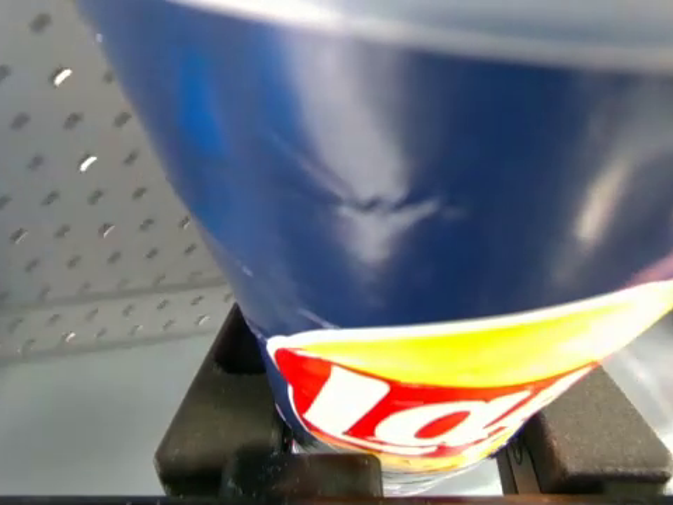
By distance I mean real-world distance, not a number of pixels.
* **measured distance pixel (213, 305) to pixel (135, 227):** 0.087 metres
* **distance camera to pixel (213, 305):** 0.341 metres
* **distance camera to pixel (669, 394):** 0.372 metres
